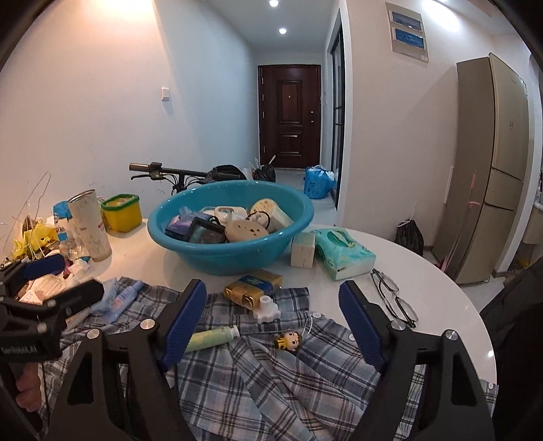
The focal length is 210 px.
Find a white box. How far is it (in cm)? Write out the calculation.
Position in the image: (303, 251)
Opposite edges: (291, 249), (314, 250)
Size in pixels = √((314 − 291)² + (250 − 249)²) = 23 px
True size ≈ 4.3 cm
Distance = focal length × true size / size in pixels = 210 × 4.3 / 23 = 39.3 cm
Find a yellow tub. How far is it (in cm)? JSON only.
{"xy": [122, 212], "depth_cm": 48.8}
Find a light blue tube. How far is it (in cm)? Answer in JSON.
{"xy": [124, 299], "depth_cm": 28.3}
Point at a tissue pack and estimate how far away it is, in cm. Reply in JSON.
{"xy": [343, 253], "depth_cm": 35.4}
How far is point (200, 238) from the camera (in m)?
0.361
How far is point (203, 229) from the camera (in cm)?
36.9
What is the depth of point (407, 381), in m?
0.042
